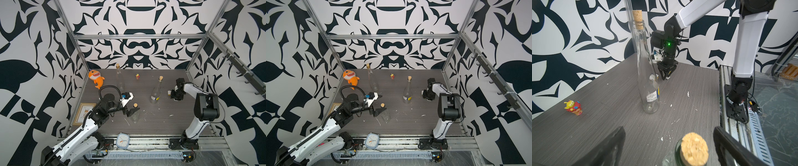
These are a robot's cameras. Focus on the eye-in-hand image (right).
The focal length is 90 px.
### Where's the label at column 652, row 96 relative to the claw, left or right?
left

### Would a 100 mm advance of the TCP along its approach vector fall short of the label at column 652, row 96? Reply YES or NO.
YES

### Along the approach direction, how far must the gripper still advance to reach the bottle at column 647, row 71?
21.0 cm

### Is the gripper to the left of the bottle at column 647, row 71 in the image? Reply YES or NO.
NO

